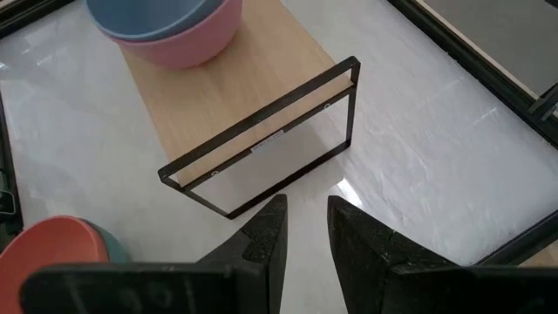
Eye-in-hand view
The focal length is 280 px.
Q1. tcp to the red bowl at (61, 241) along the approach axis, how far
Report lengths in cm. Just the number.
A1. 18.8

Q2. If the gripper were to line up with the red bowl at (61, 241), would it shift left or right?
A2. left

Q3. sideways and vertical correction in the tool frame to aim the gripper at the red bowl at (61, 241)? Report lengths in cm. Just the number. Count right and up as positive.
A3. -28.7, -16.3

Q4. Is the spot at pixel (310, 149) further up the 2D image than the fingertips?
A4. yes

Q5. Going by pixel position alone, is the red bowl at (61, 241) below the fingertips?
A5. yes

